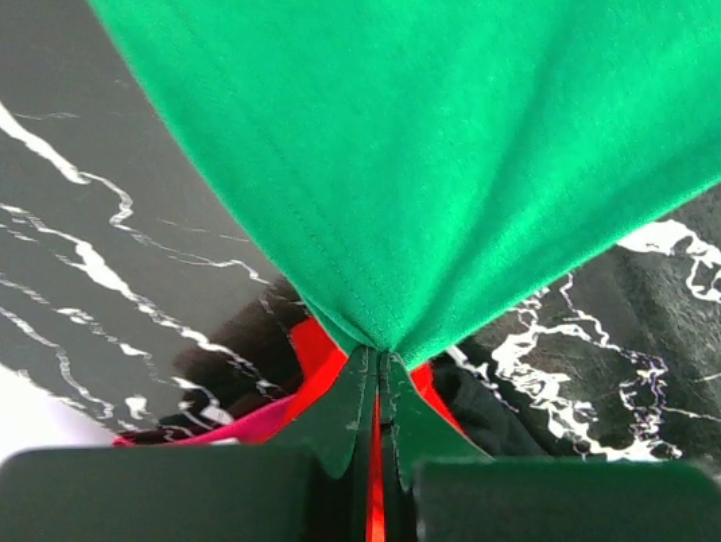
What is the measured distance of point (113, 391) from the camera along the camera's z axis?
1.001 ft

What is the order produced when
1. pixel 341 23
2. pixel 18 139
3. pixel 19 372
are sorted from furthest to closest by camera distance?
pixel 19 372
pixel 18 139
pixel 341 23

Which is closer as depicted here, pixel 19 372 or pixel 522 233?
pixel 522 233

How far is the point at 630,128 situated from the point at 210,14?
14.4 centimetres

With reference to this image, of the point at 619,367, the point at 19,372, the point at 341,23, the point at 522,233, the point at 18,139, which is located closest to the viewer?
the point at 341,23

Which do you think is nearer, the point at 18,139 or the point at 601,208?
the point at 601,208

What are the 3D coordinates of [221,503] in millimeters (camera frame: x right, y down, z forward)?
(-8, 14, 32)

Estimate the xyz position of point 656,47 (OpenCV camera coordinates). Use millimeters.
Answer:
(93, -70, 162)

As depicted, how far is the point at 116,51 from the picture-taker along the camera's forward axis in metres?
0.185

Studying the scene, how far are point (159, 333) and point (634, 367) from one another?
9.29 inches

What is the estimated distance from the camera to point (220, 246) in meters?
0.231

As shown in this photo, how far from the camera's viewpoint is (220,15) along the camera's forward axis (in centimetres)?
17.4

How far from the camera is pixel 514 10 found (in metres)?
0.162

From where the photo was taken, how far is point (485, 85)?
0.174 m

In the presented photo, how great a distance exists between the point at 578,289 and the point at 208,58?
0.558ft

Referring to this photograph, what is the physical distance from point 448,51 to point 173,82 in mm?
95

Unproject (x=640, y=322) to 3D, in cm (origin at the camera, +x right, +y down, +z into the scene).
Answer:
(12.6, 2.3, 22.8)

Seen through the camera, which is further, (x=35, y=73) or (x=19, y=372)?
(x=19, y=372)

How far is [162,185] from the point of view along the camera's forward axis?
216 millimetres

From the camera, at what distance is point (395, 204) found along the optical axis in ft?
0.638

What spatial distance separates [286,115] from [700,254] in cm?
17.0

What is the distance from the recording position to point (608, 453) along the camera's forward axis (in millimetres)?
289

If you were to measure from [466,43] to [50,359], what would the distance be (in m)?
0.268
